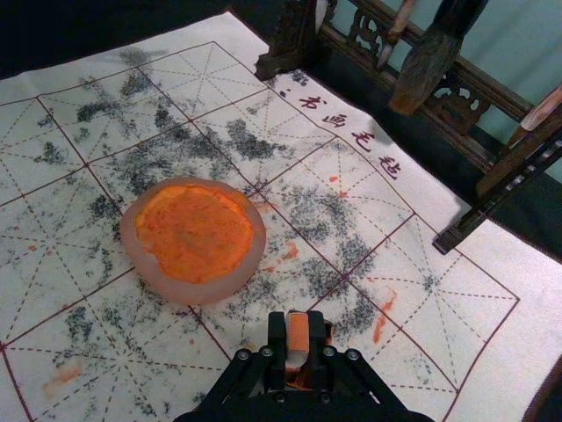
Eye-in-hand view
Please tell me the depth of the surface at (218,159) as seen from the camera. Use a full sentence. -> In camera coordinates, the surface at (218,159) has a depth of 30.0 cm.
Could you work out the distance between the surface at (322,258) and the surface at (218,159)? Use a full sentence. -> Taking depth into account, the surface at (322,258) and the surface at (218,159) are 12.3 cm apart.
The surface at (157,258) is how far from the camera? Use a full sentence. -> By my estimate, the surface at (157,258) is 22.7 cm from the camera.
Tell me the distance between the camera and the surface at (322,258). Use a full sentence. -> From the lens, the surface at (322,258) is about 26.1 cm away.
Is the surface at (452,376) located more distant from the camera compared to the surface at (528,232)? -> No
